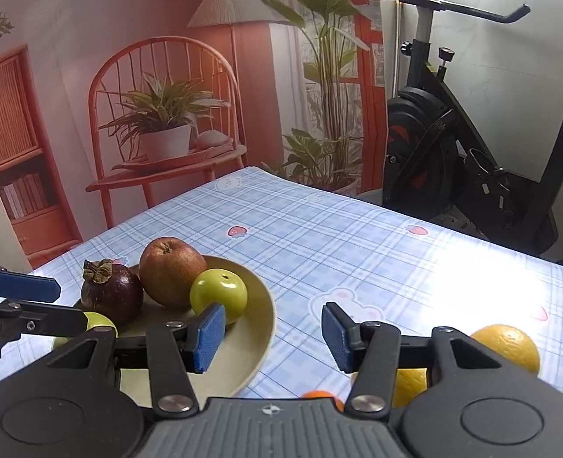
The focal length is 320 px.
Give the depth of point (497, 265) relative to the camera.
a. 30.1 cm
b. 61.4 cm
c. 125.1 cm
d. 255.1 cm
a.
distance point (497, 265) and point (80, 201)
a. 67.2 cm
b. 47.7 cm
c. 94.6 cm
c.
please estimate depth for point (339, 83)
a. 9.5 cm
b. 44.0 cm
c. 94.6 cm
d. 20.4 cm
c.
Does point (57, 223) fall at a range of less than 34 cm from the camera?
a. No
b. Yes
a.
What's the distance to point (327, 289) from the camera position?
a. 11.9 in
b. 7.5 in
a.
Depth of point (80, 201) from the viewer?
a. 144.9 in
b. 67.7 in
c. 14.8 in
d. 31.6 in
d.
